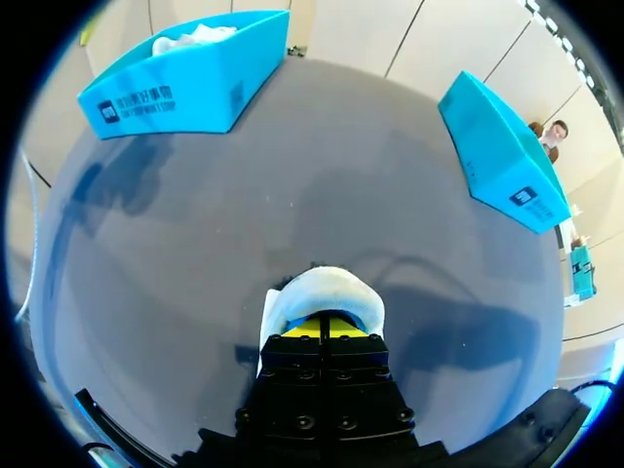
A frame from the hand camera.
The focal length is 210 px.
(1) I want to know how far the surface at (453, 371) is from the camera.
Solution: The distance between the lens and the surface at (453, 371) is 19.0 centimetres.
(2) Check whether the distance from the camera to the surface at (374, 138) is below 13 centimetres.
Solution: No.
(3) So how far away from us is the surface at (295, 358) in this picture?
Solution: The distance between the lens and the surface at (295, 358) is 7.2 centimetres.
(4) Depth to the surface at (452, 105), please.
Solution: The distance between the camera and the surface at (452, 105) comes out to 33.3 centimetres.
(5) If I drew a straight line from the surface at (399, 298) to the surface at (186, 384), how long would it be?
Solution: Between the surface at (399, 298) and the surface at (186, 384), the distance is 25.1 centimetres.
(6) Compute the depth of the surface at (186, 384) in camera coordinates.
Solution: In this image, the depth of the surface at (186, 384) is roughly 13.4 centimetres.
(7) Tell me how far into the scene the surface at (177, 119) sits, measured from the camera.
Solution: Along the camera's viewing axis, the surface at (177, 119) is 19.9 centimetres out.
(8) If I'm looking through this camera, how far away is the surface at (399, 298)?
Solution: The surface at (399, 298) appears at a camera distance of 21.0 centimetres.
